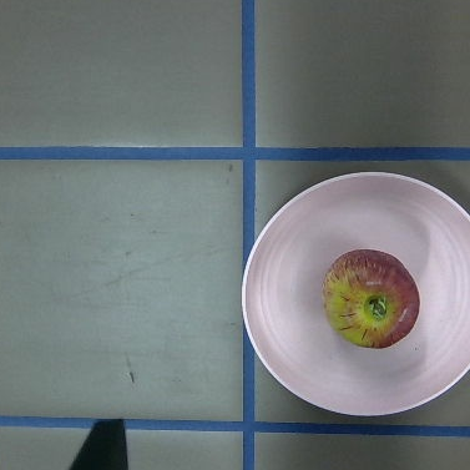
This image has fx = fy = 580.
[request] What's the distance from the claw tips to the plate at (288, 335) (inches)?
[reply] 12.8 inches.
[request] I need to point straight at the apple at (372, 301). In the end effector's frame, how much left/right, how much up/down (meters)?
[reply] Right by 0.070 meters, down by 0.023 meters.
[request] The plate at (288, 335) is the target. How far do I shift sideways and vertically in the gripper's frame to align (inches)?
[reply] Right by 0.6 inches, down by 2.8 inches.
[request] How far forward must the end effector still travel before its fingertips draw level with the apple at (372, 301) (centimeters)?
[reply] 24.4 centimeters.
